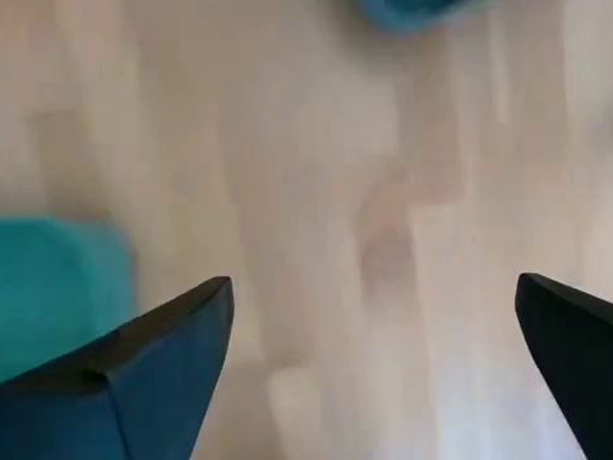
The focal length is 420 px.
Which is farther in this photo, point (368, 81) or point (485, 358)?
point (485, 358)

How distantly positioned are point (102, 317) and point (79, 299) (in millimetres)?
23

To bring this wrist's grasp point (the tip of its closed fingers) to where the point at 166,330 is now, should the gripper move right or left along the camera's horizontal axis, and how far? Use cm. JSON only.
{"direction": "left", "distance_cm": 4.4}

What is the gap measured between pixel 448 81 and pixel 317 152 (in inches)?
4.63

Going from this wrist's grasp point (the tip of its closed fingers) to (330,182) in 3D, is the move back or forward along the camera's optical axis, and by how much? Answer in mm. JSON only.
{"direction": "forward", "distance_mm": 227}

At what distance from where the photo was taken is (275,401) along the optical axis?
36.8cm

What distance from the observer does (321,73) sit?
1.053ft

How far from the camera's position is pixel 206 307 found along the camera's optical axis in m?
0.09

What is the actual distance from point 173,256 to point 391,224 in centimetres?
18.1

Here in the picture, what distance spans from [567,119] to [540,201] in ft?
0.23

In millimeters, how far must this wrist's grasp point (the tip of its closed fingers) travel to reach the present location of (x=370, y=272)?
242

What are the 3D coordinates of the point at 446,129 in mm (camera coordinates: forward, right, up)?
(325, 112, 80)

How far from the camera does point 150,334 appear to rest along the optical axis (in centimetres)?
7.5

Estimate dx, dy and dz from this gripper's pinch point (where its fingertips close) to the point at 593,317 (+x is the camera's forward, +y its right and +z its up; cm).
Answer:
(-2.9, 3.9, 0.1)

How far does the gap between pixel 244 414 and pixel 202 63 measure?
29.5cm

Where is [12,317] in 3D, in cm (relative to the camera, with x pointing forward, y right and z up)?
(36.1, -24.2, -7.2)

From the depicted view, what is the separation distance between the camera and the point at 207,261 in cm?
34.9

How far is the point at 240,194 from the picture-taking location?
1.112 feet

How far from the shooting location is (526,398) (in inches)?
14.21

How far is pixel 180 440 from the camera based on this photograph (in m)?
0.08

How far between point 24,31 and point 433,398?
0.44 m

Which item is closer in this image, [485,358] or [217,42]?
[217,42]

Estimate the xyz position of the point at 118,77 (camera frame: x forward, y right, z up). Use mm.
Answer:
(327, -142, 116)

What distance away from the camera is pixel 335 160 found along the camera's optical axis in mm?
332
